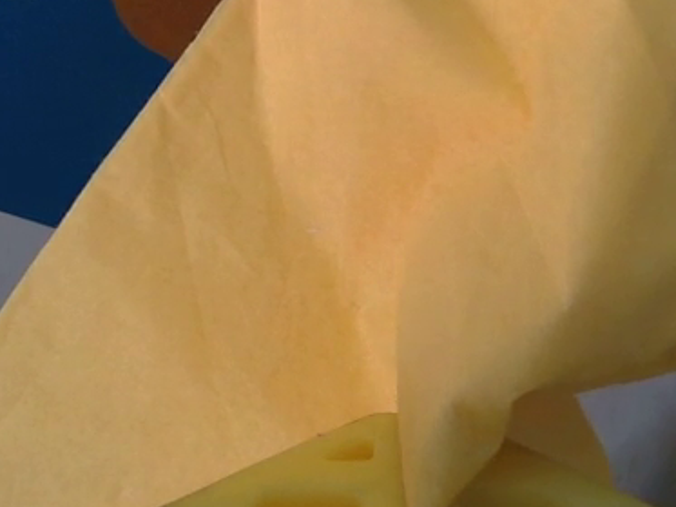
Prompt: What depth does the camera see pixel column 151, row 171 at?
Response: 4.0 inches

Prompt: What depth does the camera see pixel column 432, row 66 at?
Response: 3.4 inches

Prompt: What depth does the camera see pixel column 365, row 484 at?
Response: 2.9 inches

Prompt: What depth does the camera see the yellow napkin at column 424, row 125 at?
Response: 3.4 inches

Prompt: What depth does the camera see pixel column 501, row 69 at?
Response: 3.3 inches

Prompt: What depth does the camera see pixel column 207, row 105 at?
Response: 3.9 inches

